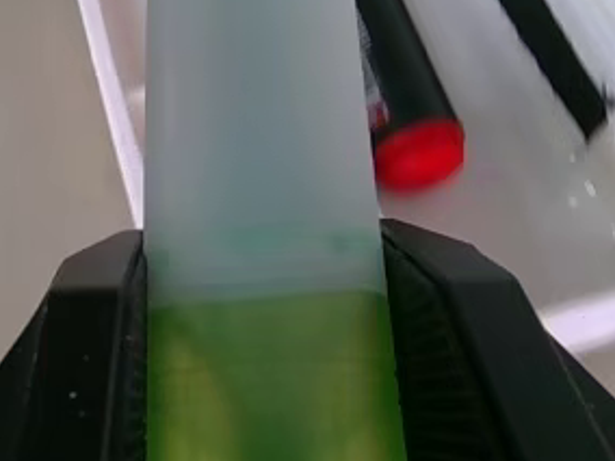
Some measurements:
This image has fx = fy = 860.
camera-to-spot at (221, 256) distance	9.0 cm.
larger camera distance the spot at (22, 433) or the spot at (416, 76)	The spot at (416, 76).
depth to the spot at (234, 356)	8.6 cm.
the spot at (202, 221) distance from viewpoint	9.2 cm.
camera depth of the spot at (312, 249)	9.0 cm.
